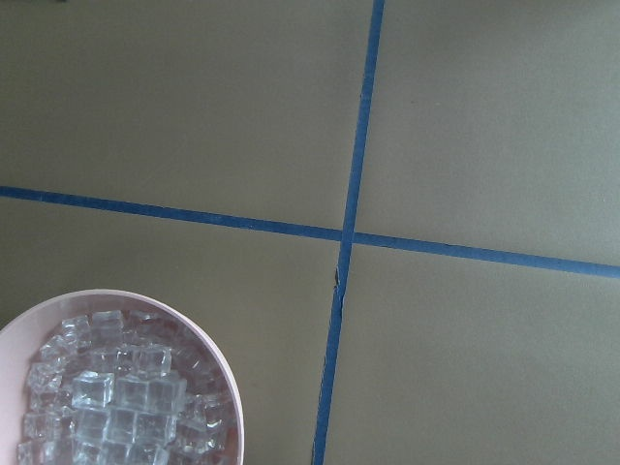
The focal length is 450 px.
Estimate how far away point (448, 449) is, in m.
0.38
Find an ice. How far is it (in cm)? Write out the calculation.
Location: (93, 387)
Edge pixels: (73, 389), (112, 389)
Size in pixels = 112 - 73 = 39 px
Real size ≈ 3.0 cm
Depth = focal length × real size / size in pixels = 450 × 3.0 / 39 = 34.6 cm
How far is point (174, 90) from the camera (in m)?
0.43
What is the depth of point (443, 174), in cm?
40.8
